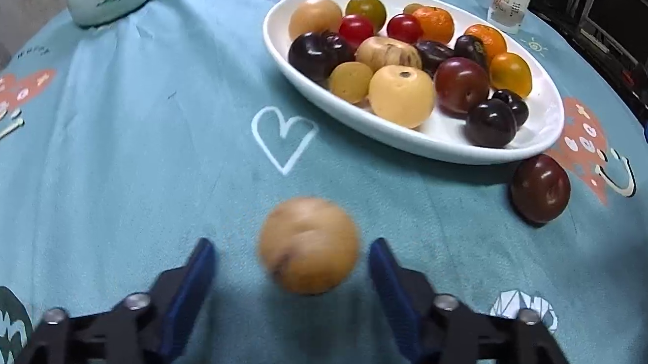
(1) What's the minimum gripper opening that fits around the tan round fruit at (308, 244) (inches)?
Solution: 1.5
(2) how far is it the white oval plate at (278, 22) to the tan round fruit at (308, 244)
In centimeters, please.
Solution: 18.7
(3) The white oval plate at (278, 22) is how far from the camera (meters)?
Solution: 0.224
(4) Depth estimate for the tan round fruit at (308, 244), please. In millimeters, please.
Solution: 103
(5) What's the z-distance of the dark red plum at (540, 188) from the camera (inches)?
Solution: 4.8
